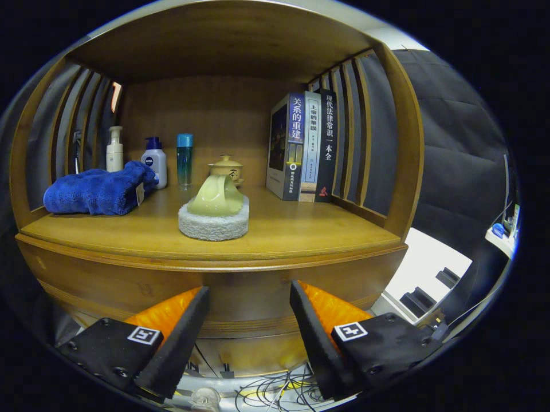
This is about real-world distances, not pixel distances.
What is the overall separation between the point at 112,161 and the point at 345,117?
1.725 feet

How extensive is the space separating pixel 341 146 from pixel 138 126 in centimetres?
50.8

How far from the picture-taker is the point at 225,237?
0.562 ft

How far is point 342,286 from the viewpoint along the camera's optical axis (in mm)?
178

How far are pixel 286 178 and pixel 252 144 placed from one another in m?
0.198

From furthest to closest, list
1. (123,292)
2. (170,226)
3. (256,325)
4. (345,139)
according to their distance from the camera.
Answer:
(345,139) > (170,226) > (256,325) > (123,292)

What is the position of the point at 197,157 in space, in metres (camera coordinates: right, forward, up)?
(-0.200, 0.450, 0.150)

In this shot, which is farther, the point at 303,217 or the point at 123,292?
the point at 303,217

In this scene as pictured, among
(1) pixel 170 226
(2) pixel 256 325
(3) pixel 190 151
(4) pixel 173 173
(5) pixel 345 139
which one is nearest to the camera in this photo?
(2) pixel 256 325

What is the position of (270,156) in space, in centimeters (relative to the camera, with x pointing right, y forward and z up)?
(-1.0, 47.5, 14.8)

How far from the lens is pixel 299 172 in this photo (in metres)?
0.354

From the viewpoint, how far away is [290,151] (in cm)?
34.1

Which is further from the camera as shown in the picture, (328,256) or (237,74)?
(237,74)

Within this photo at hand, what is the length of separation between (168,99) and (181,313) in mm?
545

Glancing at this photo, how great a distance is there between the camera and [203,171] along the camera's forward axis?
0.468m

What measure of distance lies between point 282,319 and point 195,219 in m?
0.153

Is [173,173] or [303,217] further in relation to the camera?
[173,173]

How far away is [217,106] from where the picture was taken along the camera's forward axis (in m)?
0.417

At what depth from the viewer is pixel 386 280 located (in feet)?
0.679

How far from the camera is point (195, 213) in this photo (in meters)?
0.169

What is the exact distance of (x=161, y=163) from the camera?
0.366m

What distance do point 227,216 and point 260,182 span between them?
0.356 meters

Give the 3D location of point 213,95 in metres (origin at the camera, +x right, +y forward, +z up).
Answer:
(-0.149, 0.402, 0.347)
